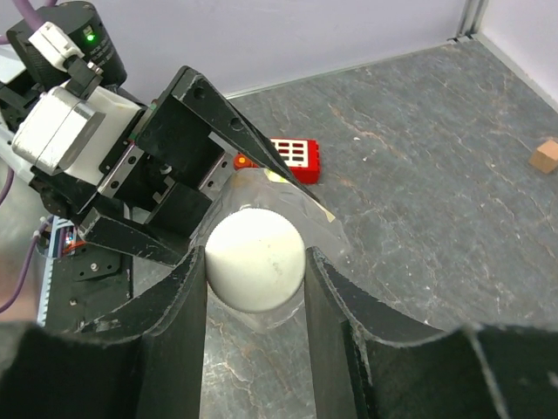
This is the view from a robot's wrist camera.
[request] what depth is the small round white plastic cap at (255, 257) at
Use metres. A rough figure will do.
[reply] 0.13
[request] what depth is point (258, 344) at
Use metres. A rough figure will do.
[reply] 0.45
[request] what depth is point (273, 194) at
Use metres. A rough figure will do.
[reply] 0.21
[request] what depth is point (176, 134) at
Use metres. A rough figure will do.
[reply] 0.25
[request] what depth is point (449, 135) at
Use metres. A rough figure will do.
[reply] 0.61
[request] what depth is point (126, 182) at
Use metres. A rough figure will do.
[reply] 0.26
